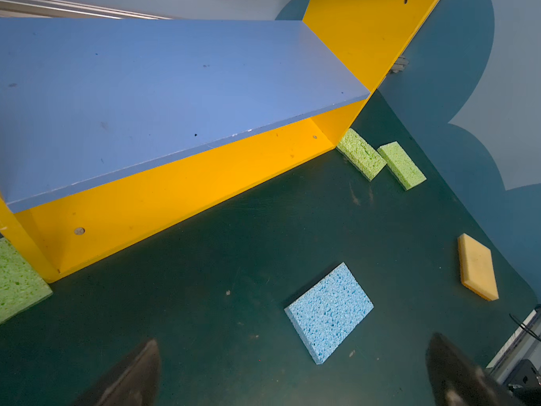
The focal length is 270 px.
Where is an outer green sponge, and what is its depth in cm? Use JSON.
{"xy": [410, 176], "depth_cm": 60.4}
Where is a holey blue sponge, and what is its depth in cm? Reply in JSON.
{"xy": [334, 306], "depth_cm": 37.3}
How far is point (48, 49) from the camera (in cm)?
25.4
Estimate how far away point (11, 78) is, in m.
0.23
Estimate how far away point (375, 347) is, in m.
0.38
